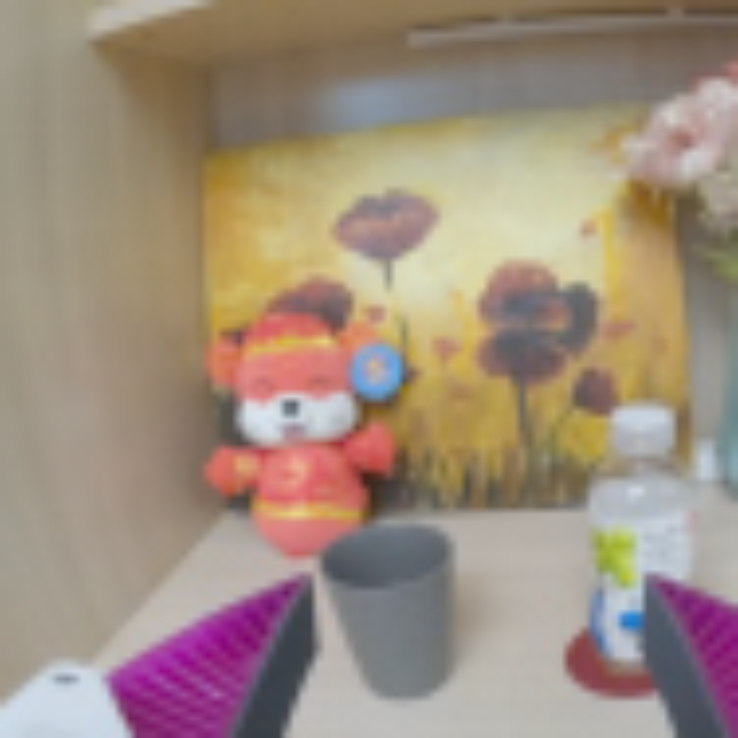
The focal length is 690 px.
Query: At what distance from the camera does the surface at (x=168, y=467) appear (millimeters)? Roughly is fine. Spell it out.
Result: Six hundred sixty-six millimetres
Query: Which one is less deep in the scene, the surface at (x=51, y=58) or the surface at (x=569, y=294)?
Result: The surface at (x=51, y=58)
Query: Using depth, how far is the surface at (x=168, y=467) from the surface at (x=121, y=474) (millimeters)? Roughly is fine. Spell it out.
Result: Eighty-two millimetres
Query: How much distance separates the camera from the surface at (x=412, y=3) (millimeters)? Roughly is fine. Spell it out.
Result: Five hundred sixty-four millimetres
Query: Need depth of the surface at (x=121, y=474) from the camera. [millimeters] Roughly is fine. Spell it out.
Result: Five hundred eighty-seven millimetres
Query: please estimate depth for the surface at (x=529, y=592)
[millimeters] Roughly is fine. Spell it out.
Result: Five hundred thirty-nine millimetres
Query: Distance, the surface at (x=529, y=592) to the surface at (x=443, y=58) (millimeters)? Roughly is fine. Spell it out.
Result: Five hundred forty-seven millimetres
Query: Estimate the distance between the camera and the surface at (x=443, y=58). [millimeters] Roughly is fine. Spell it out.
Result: Six hundred ninety-one millimetres
